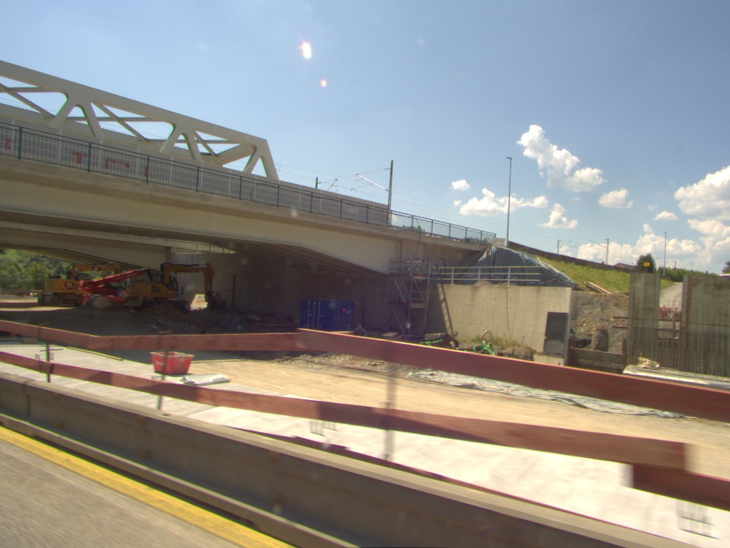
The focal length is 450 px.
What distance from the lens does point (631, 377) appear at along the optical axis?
21.2m

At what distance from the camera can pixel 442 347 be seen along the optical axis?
89.9 ft

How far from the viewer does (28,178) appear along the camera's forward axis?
1936 cm

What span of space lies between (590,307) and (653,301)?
313 inches

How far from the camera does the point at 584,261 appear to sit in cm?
5469

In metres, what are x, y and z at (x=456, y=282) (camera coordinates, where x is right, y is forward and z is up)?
(7.66, 37.18, -0.67)

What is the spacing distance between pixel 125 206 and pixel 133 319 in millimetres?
8906

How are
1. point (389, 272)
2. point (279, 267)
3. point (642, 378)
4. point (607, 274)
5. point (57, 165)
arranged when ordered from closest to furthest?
point (642, 378)
point (57, 165)
point (389, 272)
point (279, 267)
point (607, 274)

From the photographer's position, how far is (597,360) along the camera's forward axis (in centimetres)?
2540

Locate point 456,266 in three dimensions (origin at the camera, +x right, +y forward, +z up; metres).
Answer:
(8.07, 39.19, 0.63)

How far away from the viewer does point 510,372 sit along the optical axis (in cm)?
2409

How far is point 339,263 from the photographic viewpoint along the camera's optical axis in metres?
33.8

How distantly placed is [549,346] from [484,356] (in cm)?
380

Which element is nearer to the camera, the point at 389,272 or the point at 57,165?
the point at 57,165

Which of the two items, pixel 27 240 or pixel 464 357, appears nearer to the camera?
pixel 464 357

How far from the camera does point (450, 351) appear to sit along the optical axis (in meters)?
25.2

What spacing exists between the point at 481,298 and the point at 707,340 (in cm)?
1258

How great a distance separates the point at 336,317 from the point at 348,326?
1785 mm

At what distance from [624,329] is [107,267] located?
46123mm

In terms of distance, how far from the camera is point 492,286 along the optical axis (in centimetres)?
3247

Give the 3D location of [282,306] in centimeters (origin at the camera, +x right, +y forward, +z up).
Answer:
(-749, 4168, -284)

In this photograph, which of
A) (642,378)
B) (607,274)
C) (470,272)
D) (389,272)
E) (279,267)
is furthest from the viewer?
(607,274)

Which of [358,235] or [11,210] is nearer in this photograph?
[11,210]
